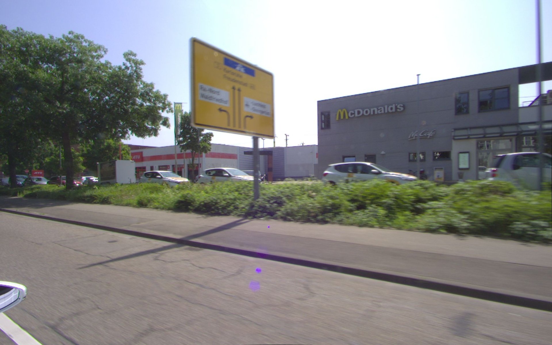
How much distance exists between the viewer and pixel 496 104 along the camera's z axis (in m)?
20.3

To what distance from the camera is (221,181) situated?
51.7 ft

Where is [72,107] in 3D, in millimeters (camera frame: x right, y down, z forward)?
(-12959, -4286, 17967)

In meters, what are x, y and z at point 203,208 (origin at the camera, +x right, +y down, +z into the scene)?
(-2.74, 1.13, 10.59)

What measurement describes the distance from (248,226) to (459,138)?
20236 millimetres

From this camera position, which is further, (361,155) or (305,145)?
(305,145)

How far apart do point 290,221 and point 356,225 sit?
1944 mm

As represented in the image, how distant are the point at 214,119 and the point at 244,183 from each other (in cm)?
524

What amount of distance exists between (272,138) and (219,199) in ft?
9.70

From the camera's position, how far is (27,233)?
808 centimetres

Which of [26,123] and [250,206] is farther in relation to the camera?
[26,123]

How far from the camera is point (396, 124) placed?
77.8 feet

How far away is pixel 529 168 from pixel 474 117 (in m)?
14.4

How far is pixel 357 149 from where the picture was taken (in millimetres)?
25564

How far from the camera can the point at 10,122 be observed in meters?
20.2

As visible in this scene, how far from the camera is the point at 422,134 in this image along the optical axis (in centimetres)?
2264

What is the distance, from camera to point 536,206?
6227mm

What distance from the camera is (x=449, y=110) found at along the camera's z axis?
2168cm

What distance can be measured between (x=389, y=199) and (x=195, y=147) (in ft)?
89.3

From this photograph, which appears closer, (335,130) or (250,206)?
(250,206)

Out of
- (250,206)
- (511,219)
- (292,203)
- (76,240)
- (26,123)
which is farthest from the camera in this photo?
(26,123)

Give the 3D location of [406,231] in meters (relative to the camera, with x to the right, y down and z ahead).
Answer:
(3.13, 1.25, 6.78)

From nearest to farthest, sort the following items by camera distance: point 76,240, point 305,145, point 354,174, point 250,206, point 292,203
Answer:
point 76,240 < point 292,203 < point 250,206 < point 354,174 < point 305,145
